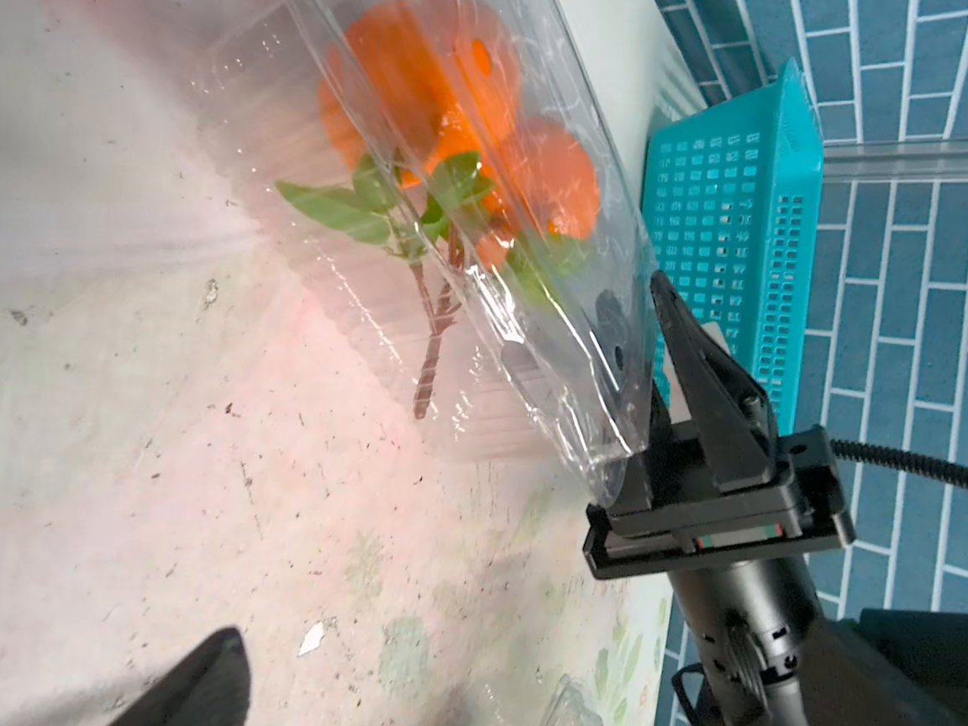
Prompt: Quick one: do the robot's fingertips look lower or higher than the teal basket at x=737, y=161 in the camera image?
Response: Lower.

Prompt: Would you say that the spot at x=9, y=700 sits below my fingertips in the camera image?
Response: Yes.

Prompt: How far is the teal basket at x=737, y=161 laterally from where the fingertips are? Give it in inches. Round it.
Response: Right 6 inches.

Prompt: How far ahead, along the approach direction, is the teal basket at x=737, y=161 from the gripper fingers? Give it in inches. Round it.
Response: 13 inches.

